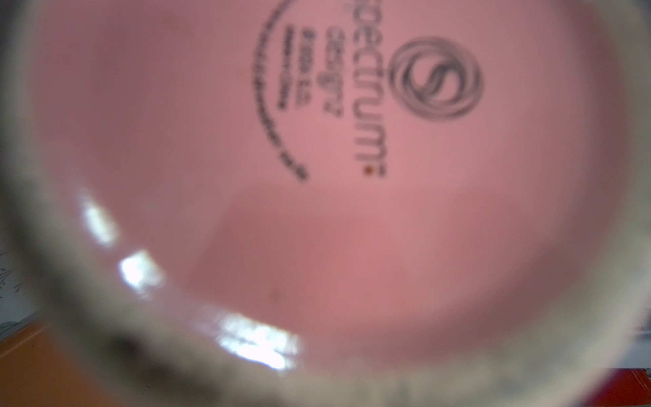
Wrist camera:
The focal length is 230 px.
By my estimate, pixel (x=307, y=370) is 6.4 cm from the camera.
The z-distance from the camera to pixel (x=315, y=325) is 5.1 cm.
In camera coordinates, pixel (x=330, y=385) has a depth of 6.5 cm.
As the crow flies, pixel (x=315, y=325) to pixel (x=307, y=370) is 2.2 cm.
The depth at pixel (x=321, y=333) is 5.8 cm.
The camera sees pixel (x=311, y=353) at a depth of 6.5 cm.
